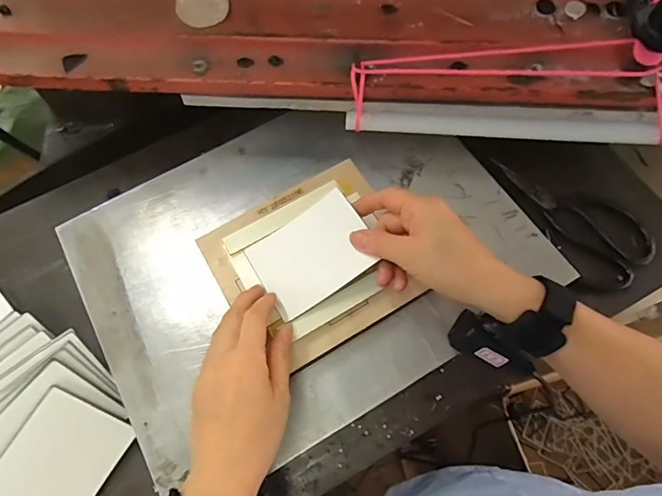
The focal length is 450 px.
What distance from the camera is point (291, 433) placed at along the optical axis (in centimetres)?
38.2

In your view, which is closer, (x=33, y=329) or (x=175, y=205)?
(x=33, y=329)

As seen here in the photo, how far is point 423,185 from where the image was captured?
0.485 meters

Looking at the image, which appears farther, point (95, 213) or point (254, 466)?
point (95, 213)

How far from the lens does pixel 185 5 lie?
41.1 cm

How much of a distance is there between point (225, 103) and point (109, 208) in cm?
16.9

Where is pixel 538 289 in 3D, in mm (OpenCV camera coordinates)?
(153, 31, 339)

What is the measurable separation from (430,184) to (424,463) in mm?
975

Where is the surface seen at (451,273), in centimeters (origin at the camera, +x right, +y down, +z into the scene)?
(9.2, 2.0, 35.1)

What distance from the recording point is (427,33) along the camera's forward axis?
1.396ft

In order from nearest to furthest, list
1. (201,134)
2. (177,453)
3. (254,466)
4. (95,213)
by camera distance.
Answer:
(254,466), (177,453), (95,213), (201,134)

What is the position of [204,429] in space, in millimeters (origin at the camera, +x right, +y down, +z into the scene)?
(-89, 128, 315)

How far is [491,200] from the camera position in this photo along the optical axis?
1.557 feet

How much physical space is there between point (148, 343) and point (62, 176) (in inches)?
14.19

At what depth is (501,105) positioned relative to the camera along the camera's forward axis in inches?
16.73

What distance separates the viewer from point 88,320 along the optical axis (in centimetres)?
43.2

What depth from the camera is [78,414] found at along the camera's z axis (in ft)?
1.245

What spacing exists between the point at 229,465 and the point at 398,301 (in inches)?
7.88

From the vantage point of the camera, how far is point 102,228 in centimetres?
46.5

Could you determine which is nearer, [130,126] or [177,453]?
[177,453]

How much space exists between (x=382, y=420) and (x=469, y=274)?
0.165m

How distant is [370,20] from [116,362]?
1.295 feet

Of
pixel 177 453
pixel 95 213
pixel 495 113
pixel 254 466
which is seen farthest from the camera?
pixel 95 213
